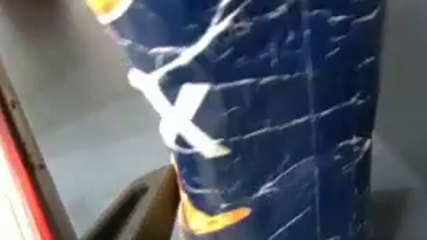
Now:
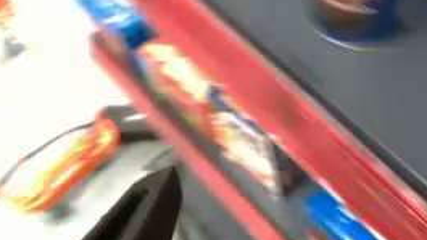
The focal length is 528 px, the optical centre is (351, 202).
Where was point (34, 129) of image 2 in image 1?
hidden
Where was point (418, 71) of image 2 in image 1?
out of view
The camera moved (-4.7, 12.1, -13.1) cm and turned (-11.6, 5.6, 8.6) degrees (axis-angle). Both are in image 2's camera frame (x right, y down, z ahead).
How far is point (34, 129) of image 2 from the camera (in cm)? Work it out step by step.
Same point in image 1: hidden, so can't triangulate
Depth by eye: about 141.6 cm
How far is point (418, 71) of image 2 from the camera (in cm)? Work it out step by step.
Same point in image 1: out of view, so can't triangulate
Depth by eye: about 33.2 cm
